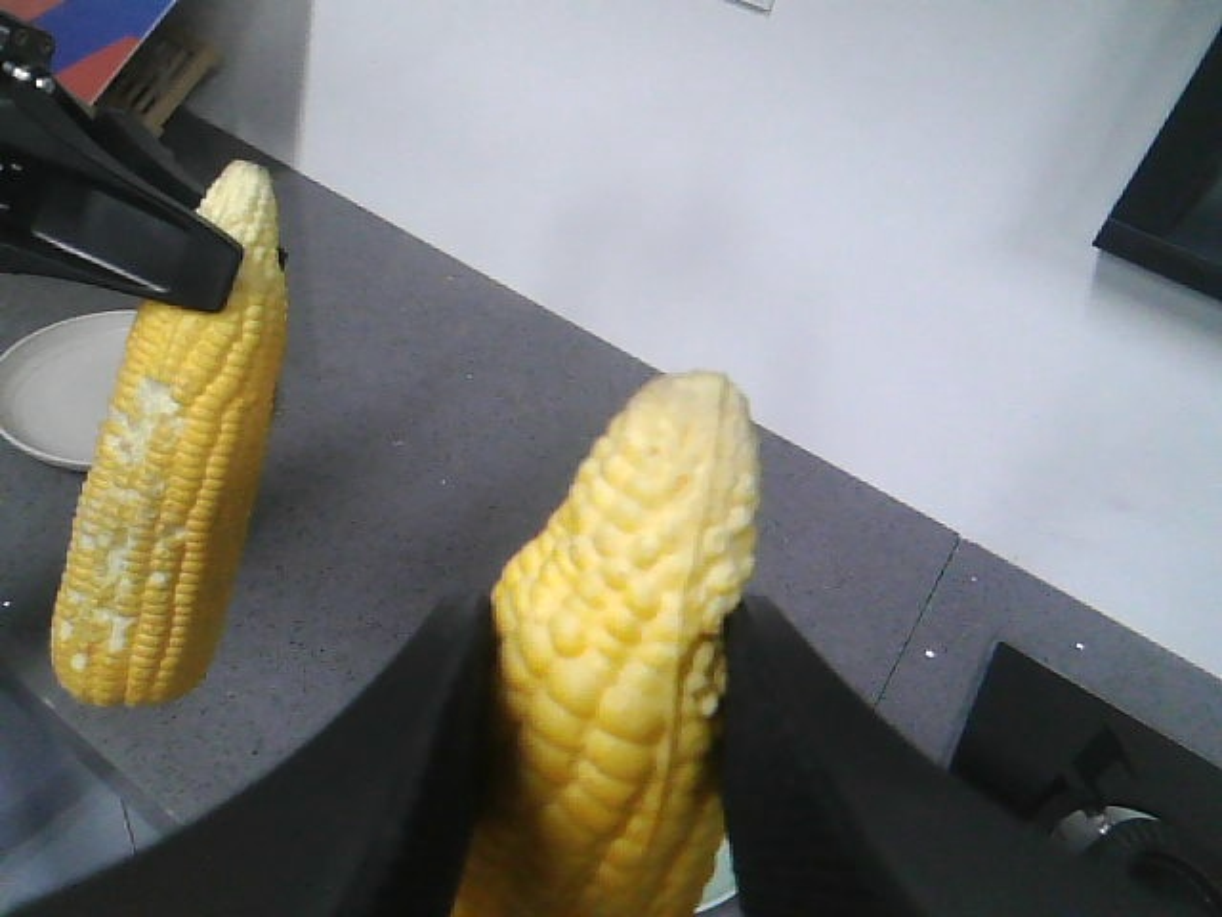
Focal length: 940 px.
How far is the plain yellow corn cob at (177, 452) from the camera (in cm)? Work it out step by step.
True size ≈ 17.7 cm
Endpoints: (117, 701), (248, 162)
Size in the image = sqrt((248 - 117)^2 + (701 - 162)^2) = 555 px
Distance from the camera = focal length * true size / size in the image = 940 * 17.7 / 555 = 30.0 cm
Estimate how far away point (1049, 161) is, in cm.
68.5
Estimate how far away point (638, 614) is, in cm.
10.5
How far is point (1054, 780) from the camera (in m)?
0.672
